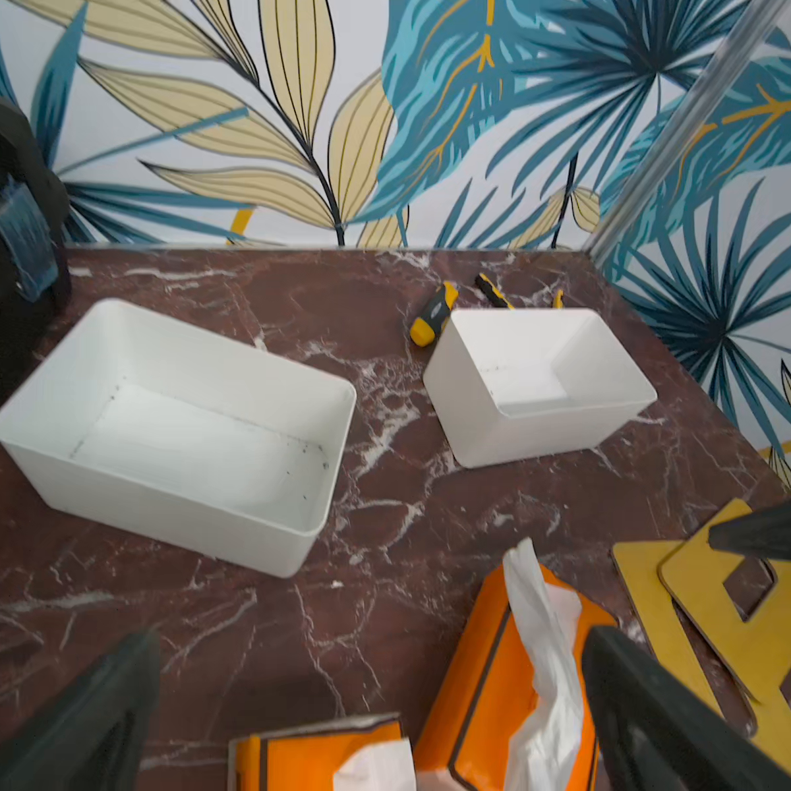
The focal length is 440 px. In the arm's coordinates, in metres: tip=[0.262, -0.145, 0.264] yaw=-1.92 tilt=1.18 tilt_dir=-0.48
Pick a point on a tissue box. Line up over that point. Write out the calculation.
Tissue box: at (487, 699)
Going straight down, the gripper lands at: (246, 738)
Error right in the picture ≈ 0.135 m
Error up in the picture ≈ 0.016 m
Picture right, in the arm's axes = (cos(yaw), sin(yaw)) = (cos(-1.92), sin(-1.92)) = (-0.342, -0.940)
Picture up, in the arm's axes = (-sin(yaw), cos(yaw)) = (0.940, -0.342)
Move = error right × picture right + error up × picture up = 0.135 × (-0.342, -0.940) + 0.016 × (0.940, -0.342) = (-0.031, -0.132) m
Target = tip + move = (0.262, -0.145) + (-0.031, -0.132) = (0.231, -0.277) m
Length of the move = √((-0.031)² + (-0.132)²) = 0.136 m
Already lined up (within 0.02 m)? 0.136 ≥ 0.02, so no
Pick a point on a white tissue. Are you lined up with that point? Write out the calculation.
White tissue: at (544, 745)
Going straight down, the gripper lands at: (246, 738)
Error right in the picture ≈ 0.142 m
Error up in the picture ≈ -0.007 m
Picture right, in the arm's axes = (cos(yaw), sin(yaw)) = (cos(-1.92), sin(-1.92)) = (-0.342, -0.940)
Picture up, in the arm's axes = (-sin(yaw), cos(yaw)) = (0.940, -0.342)
Move = error right × picture right + error up × picture up = 0.142 × (-0.342, -0.940) + (-0.007) × (0.940, -0.342) = (-0.055, -0.131) m
Target = tip + move = (0.262, -0.145) + (-0.055, -0.131) = (0.207, -0.276) m
Length of the move = √((-0.055)² + (-0.131)²) = 0.142 m
Lined up (within 0.02 m)? 0.142 ≥ 0.02, so no
